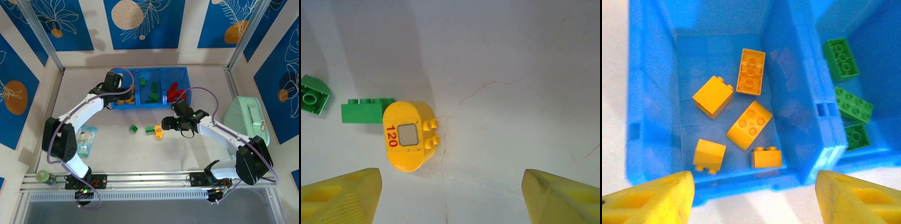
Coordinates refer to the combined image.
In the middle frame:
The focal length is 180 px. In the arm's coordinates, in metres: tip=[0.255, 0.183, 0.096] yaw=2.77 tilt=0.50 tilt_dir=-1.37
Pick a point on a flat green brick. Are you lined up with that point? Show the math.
Flat green brick: at (364, 110)
Spot straight below the gripper: (477, 143)
Gap right in the image ≈ -0.102 m
Gap up in the image ≈ 0.030 m
Image right, in the arm's axes = (cos(yaw), sin(yaw)) = (cos(2.77), sin(2.77)) = (-0.932, 0.363)
Image up, in the arm's axes = (-sin(yaw), cos(yaw)) = (-0.363, -0.932)
Move = gap right × image right + gap up × image up = -0.102 × (-0.932, 0.363) + 0.030 × (-0.363, -0.932) = (0.084, -0.065) m
New position = tip + move = (0.255, 0.183) + (0.084, -0.065) = (0.339, 0.118) m
Length of the move = √(0.084² + (-0.065)²) = 0.106 m
Lined up (within 0.02 m)? 0.106 ≥ 0.02, so no
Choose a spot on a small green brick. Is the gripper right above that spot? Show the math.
Small green brick: at (312, 96)
Spot straight below the gripper: (477, 143)
Gap right in the image ≈ -0.184 m
Gap up in the image ≈ 0.045 m
Image right, in the arm's axes = (cos(yaw), sin(yaw)) = (cos(2.77), sin(2.77)) = (-0.932, 0.363)
Image up, in the arm's axes = (-sin(yaw), cos(yaw)) = (-0.363, -0.932)
Move = gap right × image right + gap up × image up = -0.184 × (-0.932, 0.363) + 0.045 × (-0.363, -0.932) = (0.155, -0.109) m
New position = tip + move = (0.255, 0.183) + (0.155, -0.109) = (0.410, 0.074) m
Length of the move = √(0.155² + (-0.109)²) = 0.189 m
Lined up (within 0.02 m)? 0.189 ≥ 0.02, so no
